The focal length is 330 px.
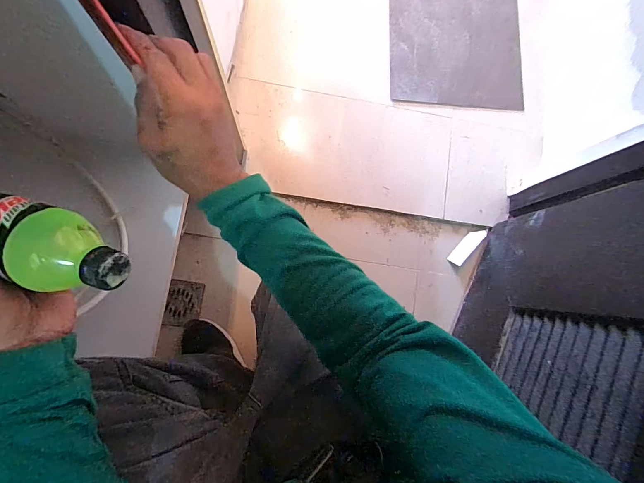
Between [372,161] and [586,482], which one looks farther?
[372,161]

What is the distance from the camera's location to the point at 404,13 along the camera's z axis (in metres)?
0.888

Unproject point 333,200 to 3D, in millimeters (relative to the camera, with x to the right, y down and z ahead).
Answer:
(30, -103, 819)

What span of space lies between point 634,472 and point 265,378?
40.8cm

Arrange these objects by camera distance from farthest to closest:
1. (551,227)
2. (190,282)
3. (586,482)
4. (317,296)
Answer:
1. (190,282)
2. (551,227)
3. (317,296)
4. (586,482)

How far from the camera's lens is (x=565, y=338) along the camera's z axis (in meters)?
0.477

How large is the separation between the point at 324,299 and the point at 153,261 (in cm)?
37.5

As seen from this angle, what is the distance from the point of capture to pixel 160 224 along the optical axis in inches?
22.05

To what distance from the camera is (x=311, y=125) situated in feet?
2.739

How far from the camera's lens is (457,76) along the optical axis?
0.878 meters

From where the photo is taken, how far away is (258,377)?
0.460 meters

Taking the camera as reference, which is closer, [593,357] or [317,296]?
[317,296]

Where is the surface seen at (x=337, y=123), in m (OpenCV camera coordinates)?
(0.039, -0.303, 0.844)

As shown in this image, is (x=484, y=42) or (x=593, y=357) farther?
(x=484, y=42)

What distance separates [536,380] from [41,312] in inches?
23.96

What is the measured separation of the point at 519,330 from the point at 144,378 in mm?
586

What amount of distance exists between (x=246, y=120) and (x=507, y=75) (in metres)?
0.693

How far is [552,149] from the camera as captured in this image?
801mm

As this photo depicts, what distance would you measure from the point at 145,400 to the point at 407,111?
0.821m

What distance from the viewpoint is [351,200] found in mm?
822

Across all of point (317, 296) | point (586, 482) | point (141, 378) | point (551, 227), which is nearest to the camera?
point (586, 482)

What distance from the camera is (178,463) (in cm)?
36.0

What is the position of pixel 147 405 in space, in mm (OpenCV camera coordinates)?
(-196, 183, 367)
